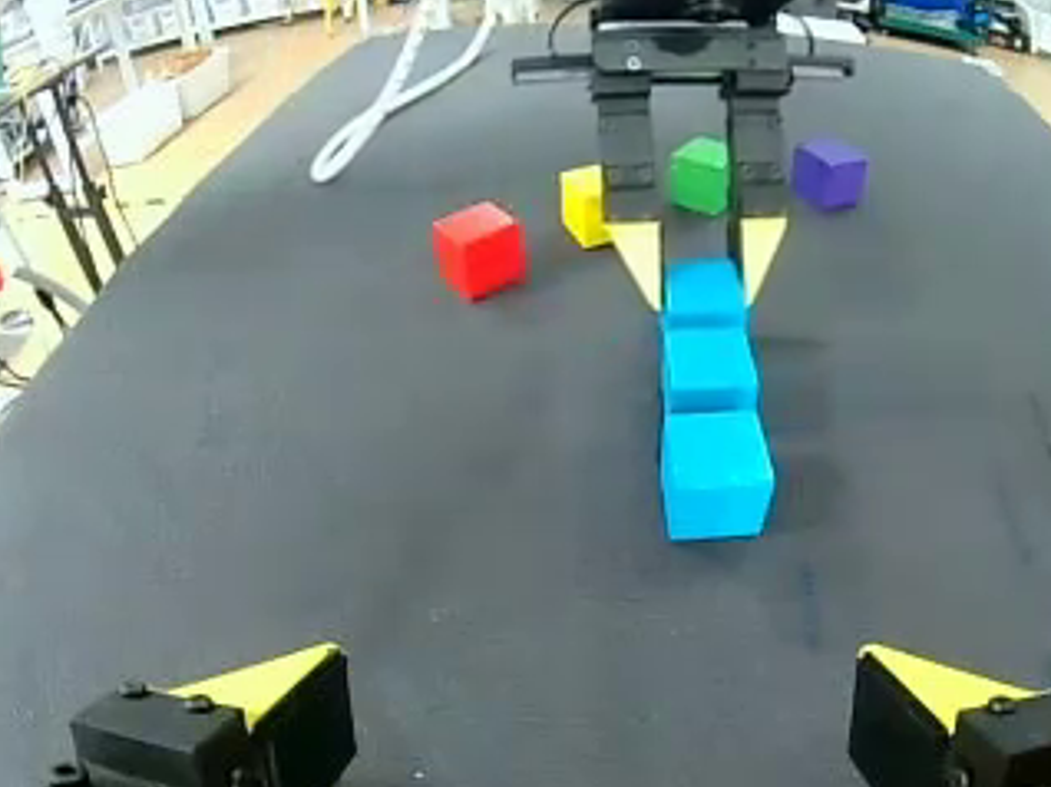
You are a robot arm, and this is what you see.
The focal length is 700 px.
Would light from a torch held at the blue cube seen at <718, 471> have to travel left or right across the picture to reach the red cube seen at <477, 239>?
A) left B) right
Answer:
A)
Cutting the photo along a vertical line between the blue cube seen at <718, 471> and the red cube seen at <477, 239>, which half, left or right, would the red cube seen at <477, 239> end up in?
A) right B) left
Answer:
B)
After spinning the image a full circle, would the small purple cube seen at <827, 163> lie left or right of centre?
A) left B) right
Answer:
B)
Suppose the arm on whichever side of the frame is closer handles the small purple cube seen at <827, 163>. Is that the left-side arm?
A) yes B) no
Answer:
B)
